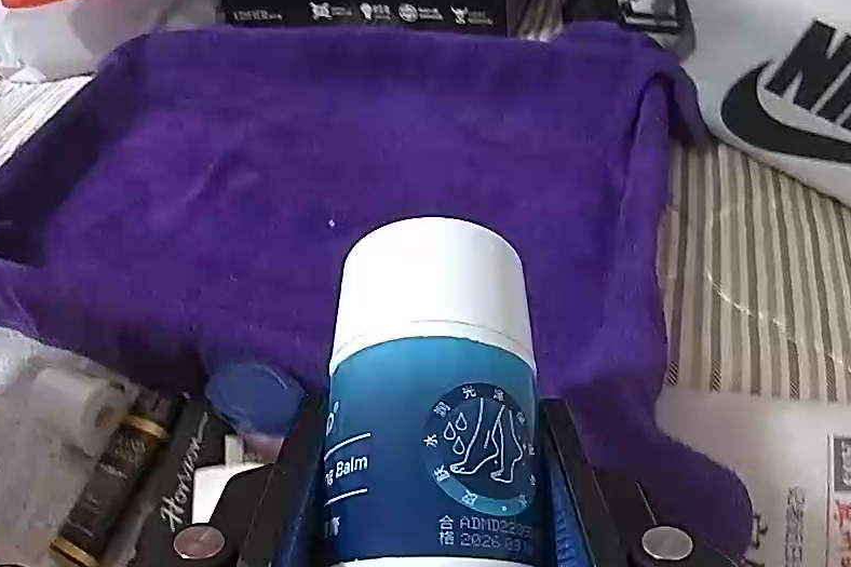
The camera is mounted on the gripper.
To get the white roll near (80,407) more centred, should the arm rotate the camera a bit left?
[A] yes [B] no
[A] yes
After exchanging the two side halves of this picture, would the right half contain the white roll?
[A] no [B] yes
[B] yes
